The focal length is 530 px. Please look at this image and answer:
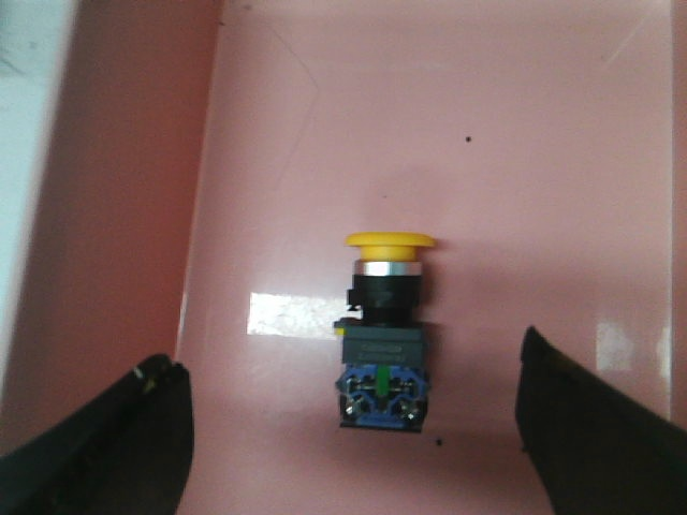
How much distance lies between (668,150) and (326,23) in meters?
0.171

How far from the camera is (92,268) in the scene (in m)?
0.194

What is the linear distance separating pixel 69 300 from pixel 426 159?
162 mm

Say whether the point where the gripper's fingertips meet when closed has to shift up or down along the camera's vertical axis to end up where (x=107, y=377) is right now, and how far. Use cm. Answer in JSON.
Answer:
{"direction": "down", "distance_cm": 1.9}

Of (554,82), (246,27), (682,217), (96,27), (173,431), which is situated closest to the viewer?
(173,431)

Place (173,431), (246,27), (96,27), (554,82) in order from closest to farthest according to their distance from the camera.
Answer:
(173,431) → (96,27) → (554,82) → (246,27)

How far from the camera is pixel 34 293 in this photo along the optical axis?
0.168m

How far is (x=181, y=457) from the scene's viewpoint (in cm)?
11.5

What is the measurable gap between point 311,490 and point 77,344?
118 millimetres

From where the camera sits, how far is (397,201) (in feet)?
0.822

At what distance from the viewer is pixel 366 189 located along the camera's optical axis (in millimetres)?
254

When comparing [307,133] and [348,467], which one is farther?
[307,133]

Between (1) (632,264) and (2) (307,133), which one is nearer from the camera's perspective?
(1) (632,264)

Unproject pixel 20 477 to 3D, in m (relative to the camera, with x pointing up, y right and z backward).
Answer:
(-0.031, -0.043, -0.071)

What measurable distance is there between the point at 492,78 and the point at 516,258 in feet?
0.283

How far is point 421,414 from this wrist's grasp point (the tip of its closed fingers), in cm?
10.2

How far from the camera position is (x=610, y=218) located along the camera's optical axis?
0.776 feet

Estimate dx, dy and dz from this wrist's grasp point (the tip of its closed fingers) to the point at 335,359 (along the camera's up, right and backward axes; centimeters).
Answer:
(-2.1, -0.5, -12.8)

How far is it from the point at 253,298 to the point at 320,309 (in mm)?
33

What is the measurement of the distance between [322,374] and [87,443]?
6.68 inches

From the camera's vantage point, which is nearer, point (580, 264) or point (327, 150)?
point (580, 264)

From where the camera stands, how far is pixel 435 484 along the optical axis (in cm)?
23.0

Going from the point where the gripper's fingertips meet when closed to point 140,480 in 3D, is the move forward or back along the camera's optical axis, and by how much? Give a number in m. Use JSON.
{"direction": "back", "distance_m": 0.022}

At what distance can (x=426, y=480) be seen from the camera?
0.231 metres

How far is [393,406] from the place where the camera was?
0.682 ft

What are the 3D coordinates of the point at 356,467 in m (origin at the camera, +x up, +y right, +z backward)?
(-0.098, 0.007, -0.235)

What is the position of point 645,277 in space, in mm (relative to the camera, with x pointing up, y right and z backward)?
(-14, 132, -231)
